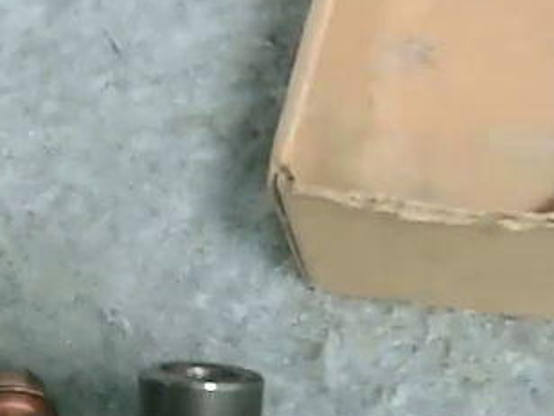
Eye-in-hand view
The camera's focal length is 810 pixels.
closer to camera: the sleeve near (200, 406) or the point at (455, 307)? the sleeve near (200, 406)
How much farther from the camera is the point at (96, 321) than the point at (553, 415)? ~32 mm
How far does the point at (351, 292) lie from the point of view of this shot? ~193 mm
